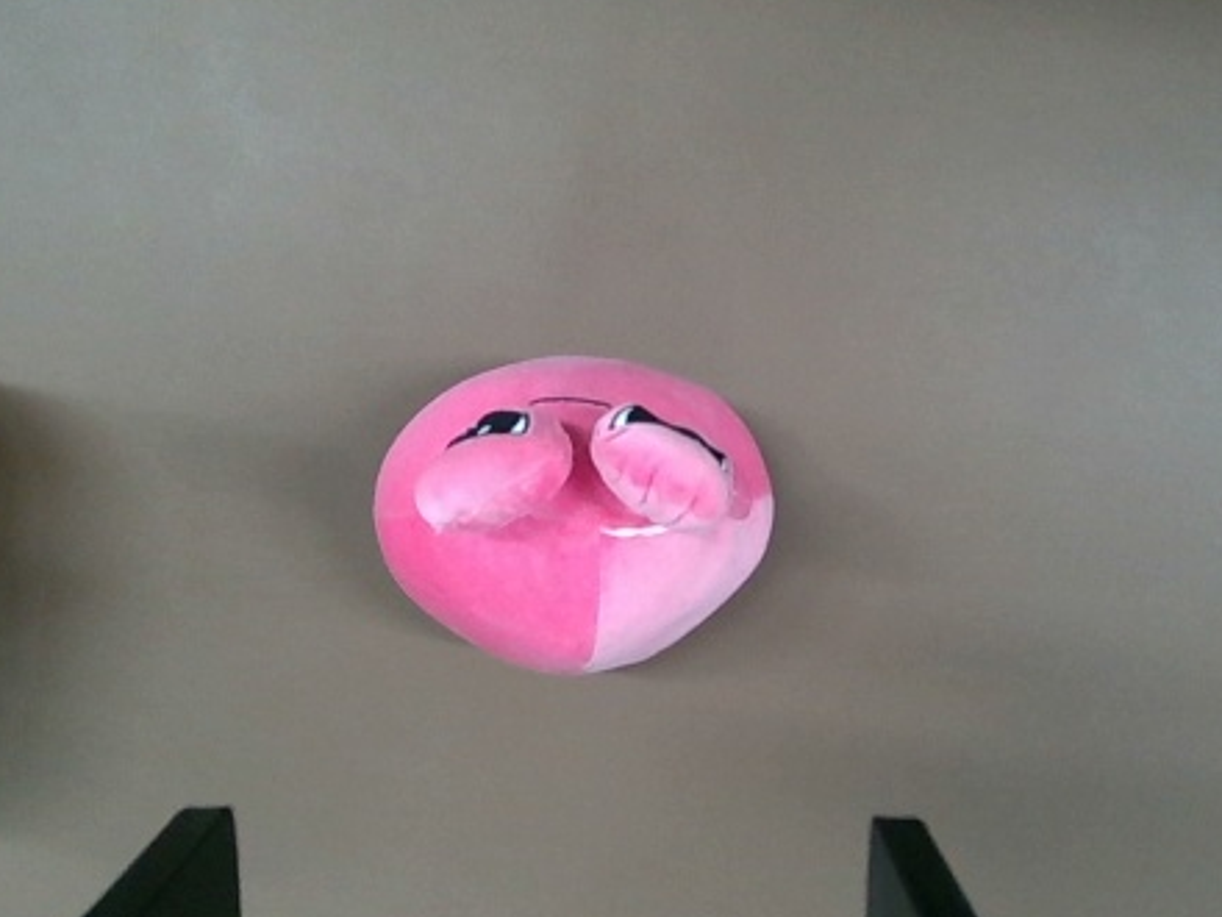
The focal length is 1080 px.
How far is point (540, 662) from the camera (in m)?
0.47
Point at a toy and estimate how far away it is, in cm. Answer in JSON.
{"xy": [576, 509], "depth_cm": 41.7}
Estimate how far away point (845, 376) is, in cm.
56.8
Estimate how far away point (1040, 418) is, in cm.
56.9
